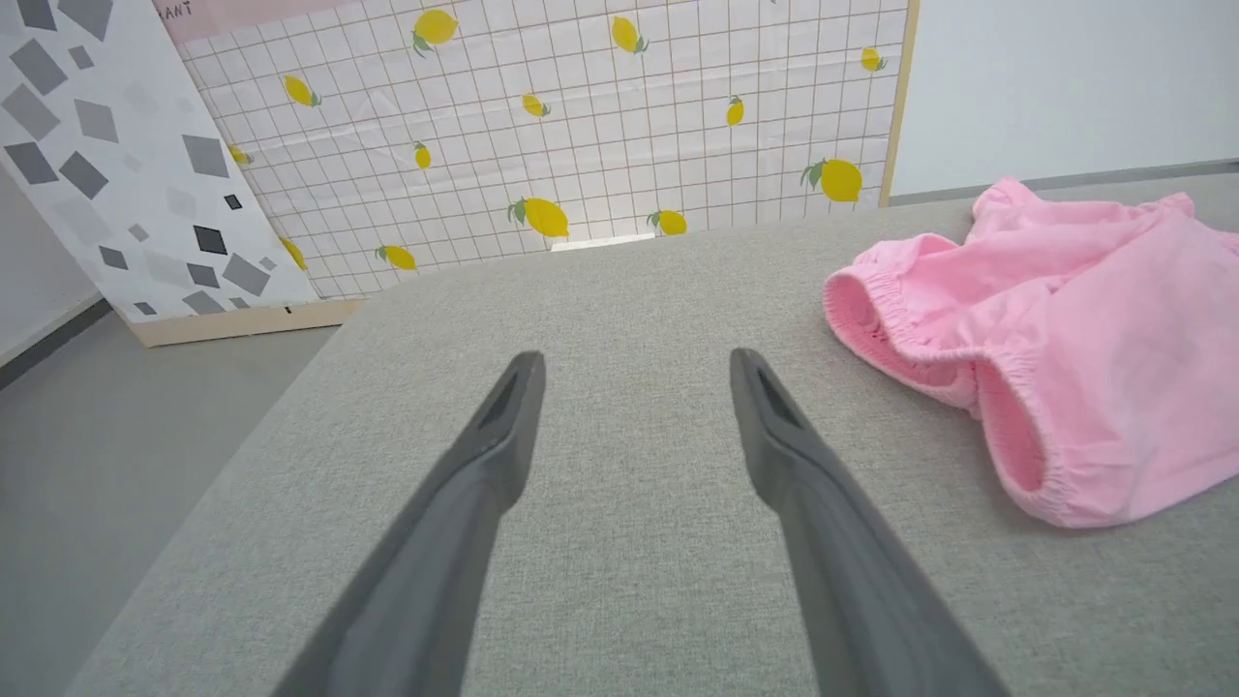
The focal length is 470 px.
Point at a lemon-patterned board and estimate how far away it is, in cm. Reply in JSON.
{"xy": [462, 132], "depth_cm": 88.2}
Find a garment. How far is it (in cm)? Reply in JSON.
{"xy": [1056, 325], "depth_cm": 21.2}
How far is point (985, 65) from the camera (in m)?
0.962
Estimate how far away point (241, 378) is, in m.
1.056
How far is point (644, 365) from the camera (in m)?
0.302
